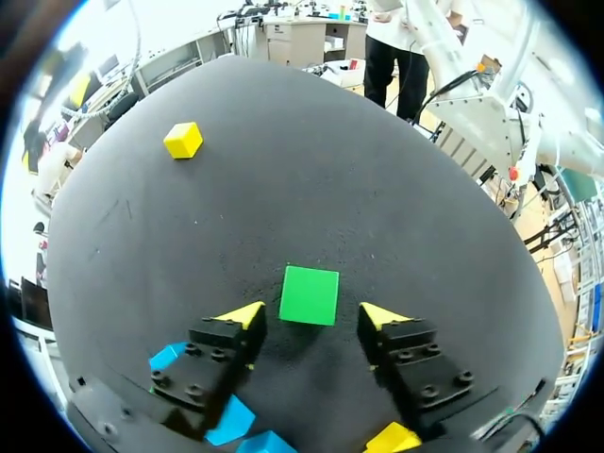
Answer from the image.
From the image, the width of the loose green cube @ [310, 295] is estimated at 3.1 centimeters.
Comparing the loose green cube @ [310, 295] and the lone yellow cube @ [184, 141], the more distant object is the lone yellow cube.
